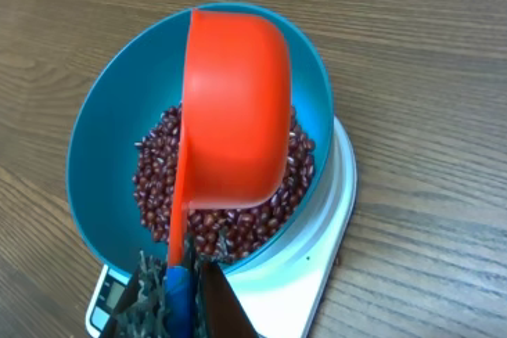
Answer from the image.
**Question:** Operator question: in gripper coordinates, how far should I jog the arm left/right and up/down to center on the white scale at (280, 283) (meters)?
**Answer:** Right 0.052 m / down 0.132 m

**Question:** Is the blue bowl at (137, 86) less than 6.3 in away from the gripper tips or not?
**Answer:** No

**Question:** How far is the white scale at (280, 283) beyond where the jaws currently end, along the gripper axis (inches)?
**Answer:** Roughly 5.2 in

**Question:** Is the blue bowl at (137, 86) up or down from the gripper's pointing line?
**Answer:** Down

